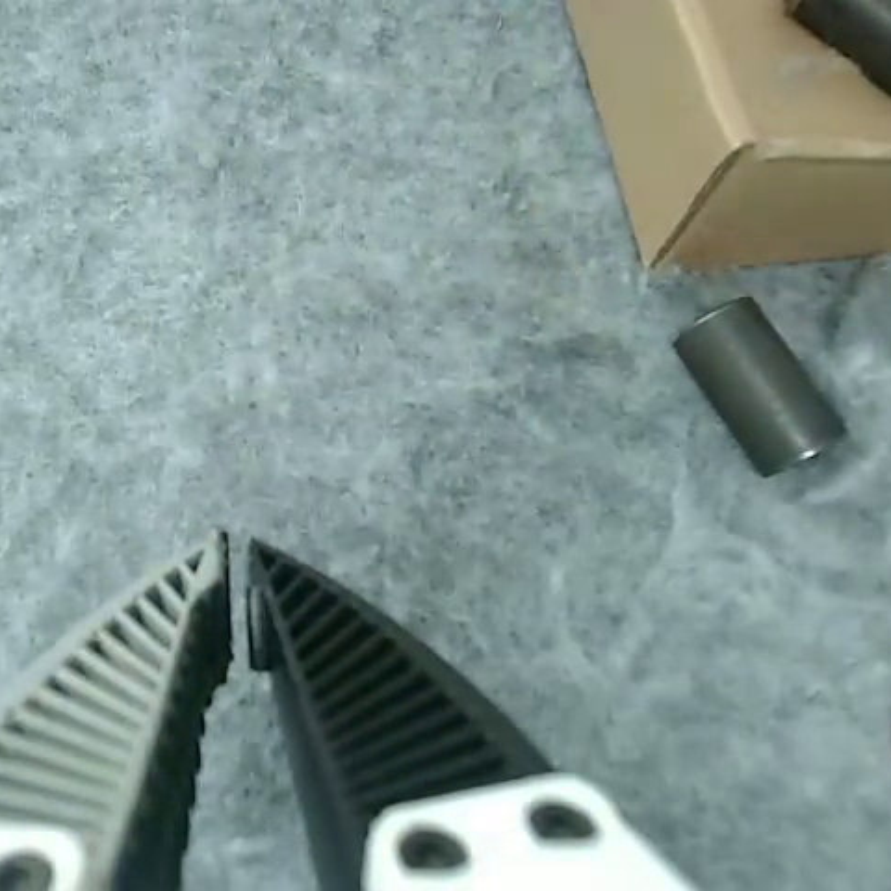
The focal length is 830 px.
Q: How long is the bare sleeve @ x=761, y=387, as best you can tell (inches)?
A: 1.3 inches
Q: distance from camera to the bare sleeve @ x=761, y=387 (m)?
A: 0.157 metres
